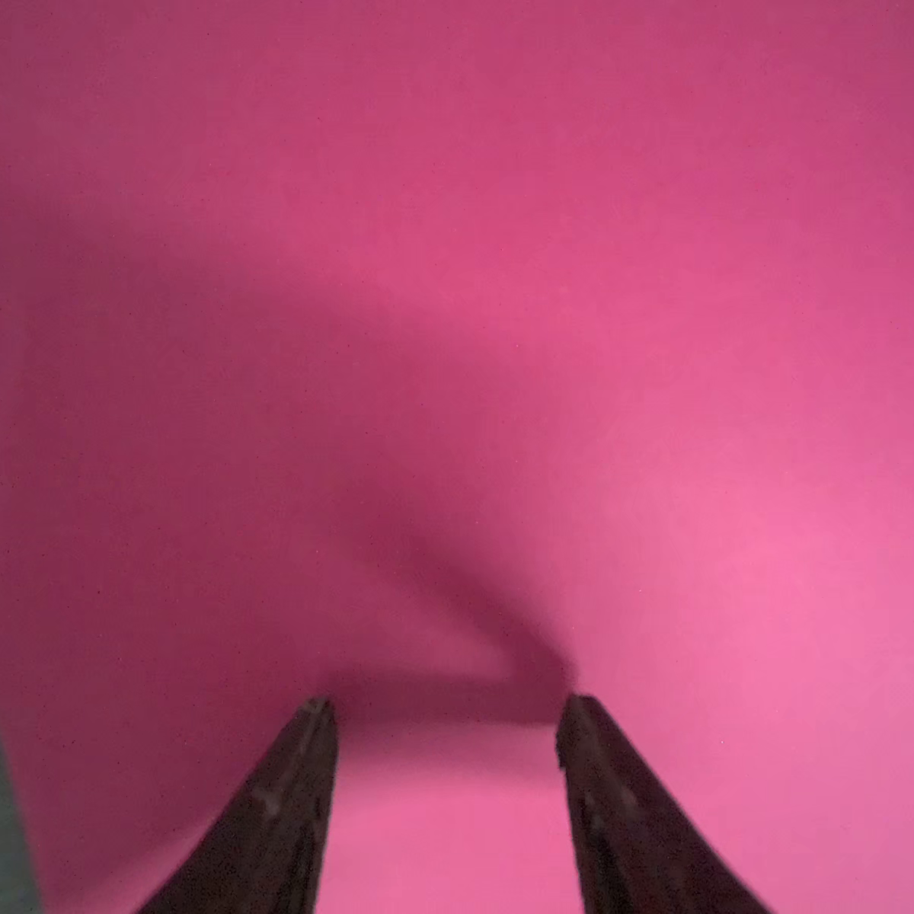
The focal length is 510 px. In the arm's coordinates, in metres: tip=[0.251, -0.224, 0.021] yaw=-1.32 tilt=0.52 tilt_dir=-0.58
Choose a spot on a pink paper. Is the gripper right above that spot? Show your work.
Pink paper: pixel (468, 359)
Going straight down, the gripper lands at: (437, 730)
Gap right in the picture ≈ 0.001 m
Gap up in the picture ≈ 0.065 m
Picture right, in the arm's axes = (cos(yaw), sin(yaw)) = (cos(-1.32), sin(-1.32)) = (0.248, -0.969)
Picture up, in the arm's axes = (-sin(yaw), cos(yaw)) = (0.969, 0.248)
Move = gap right · picture right + gap up · picture up = 0.001 · (0.248, -0.969) + 0.065 · (0.969, 0.248) = (0.063, 0.015) m
New position = tip + move = (0.251, -0.224) + (0.063, 0.015) = (0.314, -0.209) m
Distance to move = √(0.063² + 0.015²) = 0.065 m
Lined up (within 0.02 m)? 0.065 ≥ 0.02, so no
